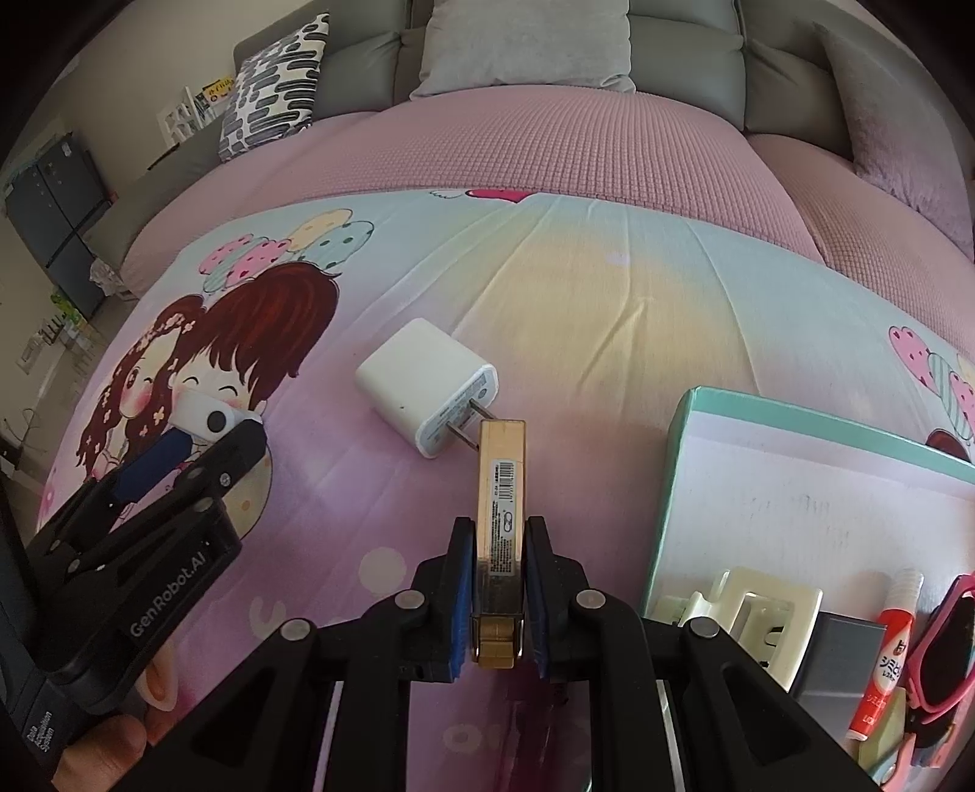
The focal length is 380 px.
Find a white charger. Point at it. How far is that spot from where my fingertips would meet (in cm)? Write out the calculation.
Where the fingertips would meet: pixel (497, 533), depth ≈ 12.9 cm
White charger: pixel (421, 381), depth ≈ 13.7 cm
Forward = object depth - fingertip depth = 13.7 - 12.9 = 0.8 cm
Right of the fingertips ≈ -2.8 cm
Down from the fingertips ≈ -5.5 cm
Distance = √(forward² + right² + down²) = √(0.8² + (-2.8)² + (-5.5)²) = 6.2 cm
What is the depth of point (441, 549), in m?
0.131
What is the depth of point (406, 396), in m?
0.135
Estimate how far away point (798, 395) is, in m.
0.132
